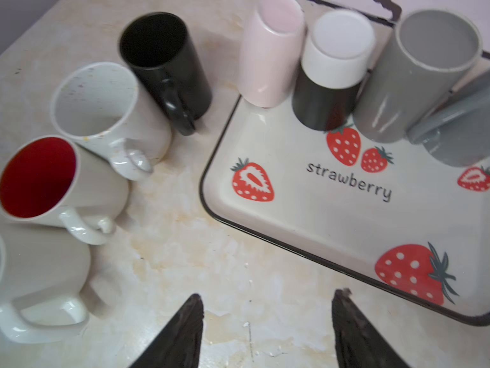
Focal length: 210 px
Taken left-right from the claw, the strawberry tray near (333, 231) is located 8.3 centimetres right.
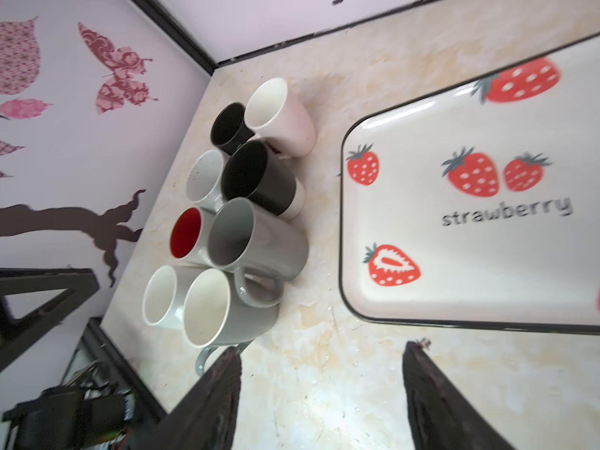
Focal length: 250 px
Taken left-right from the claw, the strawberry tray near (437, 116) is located 15.8 centimetres right.
